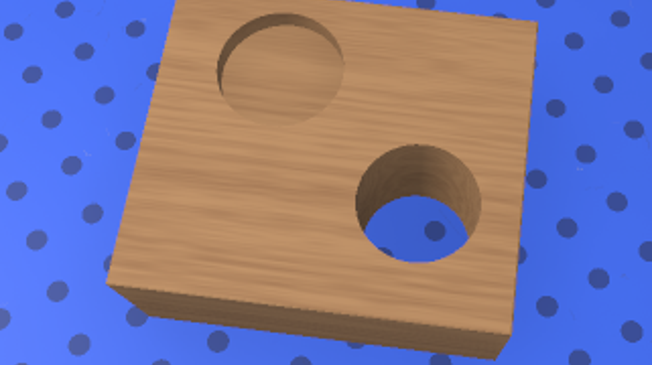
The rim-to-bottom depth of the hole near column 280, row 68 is 8 mm.
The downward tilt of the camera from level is 69°.
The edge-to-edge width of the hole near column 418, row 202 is 37 mm.
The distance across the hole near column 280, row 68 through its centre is 39 mm.
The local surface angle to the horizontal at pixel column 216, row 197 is 0°.
